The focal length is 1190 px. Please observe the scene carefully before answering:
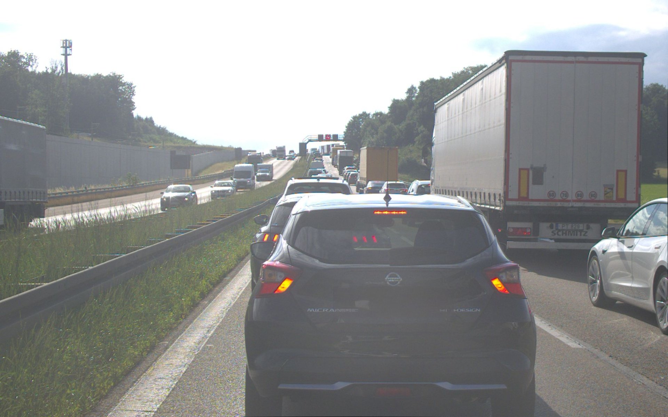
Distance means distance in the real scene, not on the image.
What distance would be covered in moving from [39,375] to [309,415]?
1782 millimetres

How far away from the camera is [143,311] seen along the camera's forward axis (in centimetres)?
1152

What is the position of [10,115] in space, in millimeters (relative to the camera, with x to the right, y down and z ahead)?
(-10933, -2998, 40600)

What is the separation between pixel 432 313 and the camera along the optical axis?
6637 millimetres

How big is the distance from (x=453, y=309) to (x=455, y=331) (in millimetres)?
312

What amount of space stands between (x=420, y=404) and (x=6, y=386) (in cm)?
242

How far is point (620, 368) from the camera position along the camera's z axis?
10066 millimetres

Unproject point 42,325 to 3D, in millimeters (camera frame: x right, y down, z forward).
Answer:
(-2148, 892, 8862)

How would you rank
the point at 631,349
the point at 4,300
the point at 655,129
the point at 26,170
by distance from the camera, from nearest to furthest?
1. the point at 4,300
2. the point at 631,349
3. the point at 655,129
4. the point at 26,170

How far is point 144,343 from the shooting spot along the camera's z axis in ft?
35.5

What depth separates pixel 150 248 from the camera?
15173 millimetres

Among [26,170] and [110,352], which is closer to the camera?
[110,352]

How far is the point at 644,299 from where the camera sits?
13.4 meters

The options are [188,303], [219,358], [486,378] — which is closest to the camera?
[486,378]

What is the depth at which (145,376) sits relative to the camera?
952 cm

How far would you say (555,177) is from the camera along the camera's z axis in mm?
21992

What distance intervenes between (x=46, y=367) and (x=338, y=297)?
2464mm

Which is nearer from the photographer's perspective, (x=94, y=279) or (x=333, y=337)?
(x=333, y=337)

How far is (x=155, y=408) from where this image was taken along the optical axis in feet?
26.7

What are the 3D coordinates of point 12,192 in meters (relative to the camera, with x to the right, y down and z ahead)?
(-10.89, -0.40, 40.67)

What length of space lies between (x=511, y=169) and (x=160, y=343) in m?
12.4

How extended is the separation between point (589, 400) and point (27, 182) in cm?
3636

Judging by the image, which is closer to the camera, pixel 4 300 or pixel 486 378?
pixel 486 378
